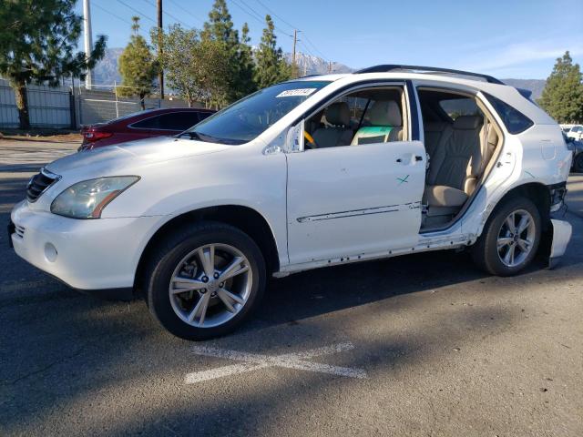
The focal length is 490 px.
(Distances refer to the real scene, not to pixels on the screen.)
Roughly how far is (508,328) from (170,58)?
107 feet

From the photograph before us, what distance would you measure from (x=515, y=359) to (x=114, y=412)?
8.44ft

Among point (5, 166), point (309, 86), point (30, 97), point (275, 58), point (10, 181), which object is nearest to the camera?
point (309, 86)

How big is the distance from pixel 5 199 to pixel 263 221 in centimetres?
616

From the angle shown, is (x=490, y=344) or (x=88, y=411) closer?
(x=88, y=411)

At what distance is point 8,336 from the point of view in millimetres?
3373

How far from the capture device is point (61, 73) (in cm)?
2423

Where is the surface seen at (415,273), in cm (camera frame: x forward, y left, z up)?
(504, -128, -57)

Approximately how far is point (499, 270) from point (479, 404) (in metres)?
2.34

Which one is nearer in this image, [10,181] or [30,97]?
[10,181]

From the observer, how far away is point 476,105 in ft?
16.2

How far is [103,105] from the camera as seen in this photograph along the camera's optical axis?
30516 millimetres

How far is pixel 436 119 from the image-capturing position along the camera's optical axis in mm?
5559

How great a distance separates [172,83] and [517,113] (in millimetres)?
32493

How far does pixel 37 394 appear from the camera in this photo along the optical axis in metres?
2.74

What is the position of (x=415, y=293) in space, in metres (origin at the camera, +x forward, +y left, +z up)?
(4.48, -1.14, -0.69)

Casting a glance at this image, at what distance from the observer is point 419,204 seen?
4082 mm

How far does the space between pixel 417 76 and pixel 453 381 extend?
2.64 meters

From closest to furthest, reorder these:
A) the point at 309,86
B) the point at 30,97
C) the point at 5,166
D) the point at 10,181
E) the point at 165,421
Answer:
the point at 165,421 → the point at 309,86 → the point at 10,181 → the point at 5,166 → the point at 30,97

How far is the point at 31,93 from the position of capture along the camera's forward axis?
2694 centimetres

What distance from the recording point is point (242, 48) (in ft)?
146

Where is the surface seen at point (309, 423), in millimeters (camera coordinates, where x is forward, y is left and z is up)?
(2582, -94, -1082)

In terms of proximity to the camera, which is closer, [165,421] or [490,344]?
[165,421]
